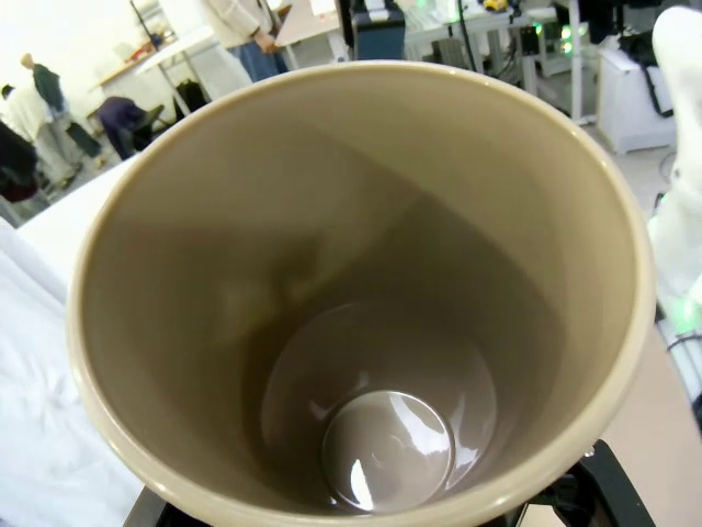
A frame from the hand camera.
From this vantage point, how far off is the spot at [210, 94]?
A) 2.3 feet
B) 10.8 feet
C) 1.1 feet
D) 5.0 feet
B
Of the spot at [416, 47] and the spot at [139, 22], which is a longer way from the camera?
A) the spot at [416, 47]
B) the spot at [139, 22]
B
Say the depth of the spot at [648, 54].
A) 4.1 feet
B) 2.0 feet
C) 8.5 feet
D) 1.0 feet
A
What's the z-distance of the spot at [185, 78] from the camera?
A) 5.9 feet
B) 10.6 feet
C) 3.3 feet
B
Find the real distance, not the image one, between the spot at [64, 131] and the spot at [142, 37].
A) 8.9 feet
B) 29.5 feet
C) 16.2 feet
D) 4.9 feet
D
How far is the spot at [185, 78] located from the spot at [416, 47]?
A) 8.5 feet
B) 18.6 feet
A
